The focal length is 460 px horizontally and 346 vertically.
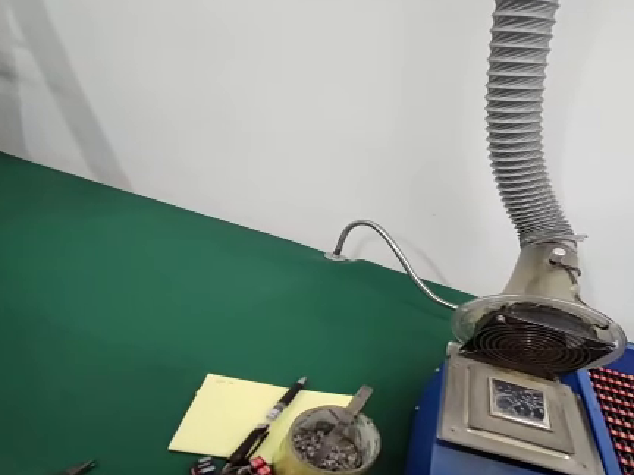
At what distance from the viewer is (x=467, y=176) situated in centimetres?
76.9

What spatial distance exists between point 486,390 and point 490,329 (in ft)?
0.259

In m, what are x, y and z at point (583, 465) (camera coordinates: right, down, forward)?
(0.220, 0.253, 0.336)

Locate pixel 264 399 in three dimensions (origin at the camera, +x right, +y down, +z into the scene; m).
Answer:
(-0.051, 0.223, 0.477)

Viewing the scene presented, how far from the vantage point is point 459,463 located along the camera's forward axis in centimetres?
33.0

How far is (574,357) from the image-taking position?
1.396ft

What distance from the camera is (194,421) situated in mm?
441

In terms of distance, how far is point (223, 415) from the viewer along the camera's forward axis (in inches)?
17.78

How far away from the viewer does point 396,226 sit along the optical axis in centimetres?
82.6

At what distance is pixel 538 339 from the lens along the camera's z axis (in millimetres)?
428

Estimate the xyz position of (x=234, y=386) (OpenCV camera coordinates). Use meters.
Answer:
(-0.083, 0.209, 0.493)

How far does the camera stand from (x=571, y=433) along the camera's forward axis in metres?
0.365

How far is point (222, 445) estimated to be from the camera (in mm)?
415

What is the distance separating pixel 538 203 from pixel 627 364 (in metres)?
0.360
